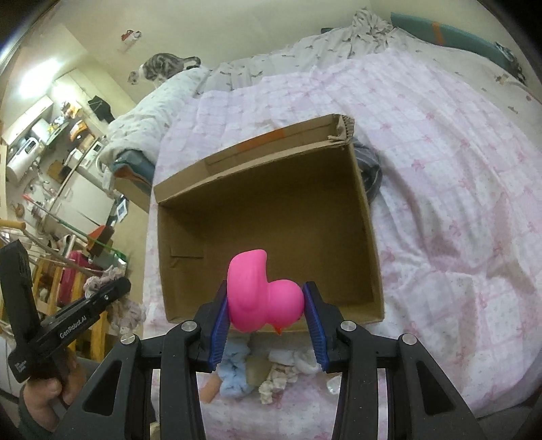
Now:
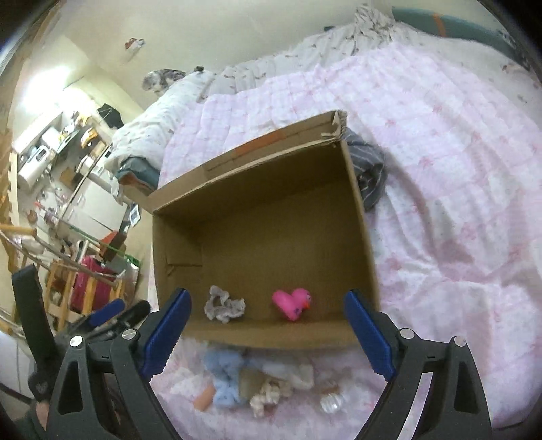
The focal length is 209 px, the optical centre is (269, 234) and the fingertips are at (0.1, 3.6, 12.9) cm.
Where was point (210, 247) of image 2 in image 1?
[212, 240]
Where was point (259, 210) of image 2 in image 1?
[262, 205]
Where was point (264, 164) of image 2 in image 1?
[272, 162]
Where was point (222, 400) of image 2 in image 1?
[229, 390]
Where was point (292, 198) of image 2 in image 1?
[295, 195]
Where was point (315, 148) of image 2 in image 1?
[324, 150]
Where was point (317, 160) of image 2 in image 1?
[323, 160]
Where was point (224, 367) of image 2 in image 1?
[230, 356]
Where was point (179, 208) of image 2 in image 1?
[183, 201]
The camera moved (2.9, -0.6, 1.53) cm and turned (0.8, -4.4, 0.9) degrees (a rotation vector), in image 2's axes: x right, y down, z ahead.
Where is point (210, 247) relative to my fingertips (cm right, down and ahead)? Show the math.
Same point in image 1: (212, 240)
Lens distortion: small
With the camera's turn undone = (212, 240) rotated by (-0.8, 4.4, -0.9) degrees = (229, 244)
Disparity in x = 229 − 210 = 19 px
Pixels from centre = 229 − 269 = -40 px
Depth = (focal length × move right − pixels from centre × move ahead) / disparity = (209 × 2.9 − (-40) × 1.53) / 19 = (606.1 − (-61.2)) / 19 = 667.3 / 19 = 35.1 cm
Right of the camera ≈ -10.2 cm
Down from the camera ≈ 2.3 cm
From the fingertips = (right, down, depth) − fingertips = (-10.2, 2.3, 35.1) − (0.1, 3.6, 12.9) = (-10.3, -1.3, 22.2) cm
Between the fingers? no
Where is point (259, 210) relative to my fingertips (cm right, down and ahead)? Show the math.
Same point in image 1: (262, 205)
Lens distortion: small
With the camera's turn undone = (262, 205) rotated by (-0.8, 4.4, -0.9) degrees = (278, 208)
Disparity in x = 278 − 259 = 19 px
Pixels from centre = 278 − 269 = 9 px
Depth = (focal length × move right − pixels from centre × move ahead) / disparity = (209 × 2.9 − 9 × 1.53) / 19 = (606.1 − 13.77) / 19 = 592.33 / 19 = 31.2 cm
Right of the camera = (x − centre x) × depth / focal length = (259 − 269) × 31.2 / 209 = -1.5 cm
Down from the camera = (y − centre y) × depth / focal length = (210 − 234) × 31.2 / 209 = -3.6 cm
From the fingertips = (right, down, depth) − fingertips = (-1.5, -3.6, 31.2) − (0.1, 3.6, 12.9) = (-1.6, -7.2, 18.3) cm
Between the fingers? no
